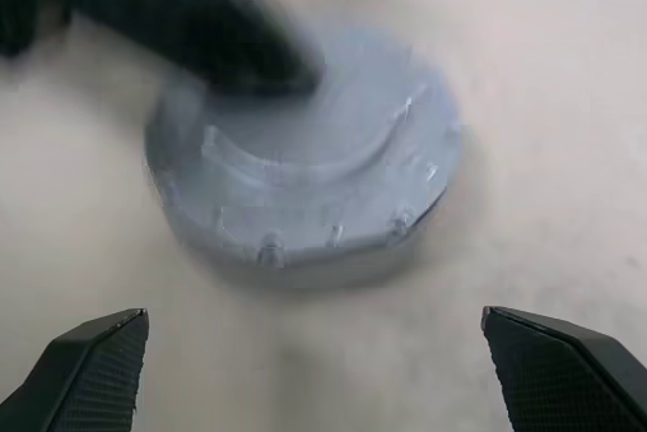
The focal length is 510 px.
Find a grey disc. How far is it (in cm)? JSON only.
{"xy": [296, 191], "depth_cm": 14.2}
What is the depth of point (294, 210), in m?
0.141
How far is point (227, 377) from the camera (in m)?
0.144
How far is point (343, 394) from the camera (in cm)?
14.1
